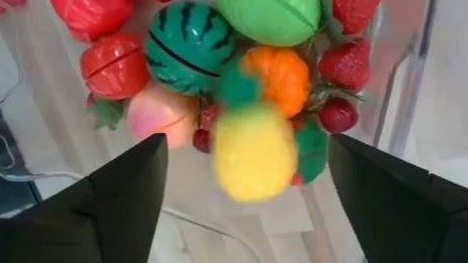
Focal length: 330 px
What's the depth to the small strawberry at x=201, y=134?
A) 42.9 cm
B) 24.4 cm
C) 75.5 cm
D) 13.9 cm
B
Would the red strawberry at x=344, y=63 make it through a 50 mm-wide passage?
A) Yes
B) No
A
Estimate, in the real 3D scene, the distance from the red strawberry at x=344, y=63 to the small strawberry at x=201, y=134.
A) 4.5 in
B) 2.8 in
A
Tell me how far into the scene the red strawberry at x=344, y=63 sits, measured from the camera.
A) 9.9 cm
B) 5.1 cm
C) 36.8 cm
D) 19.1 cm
D
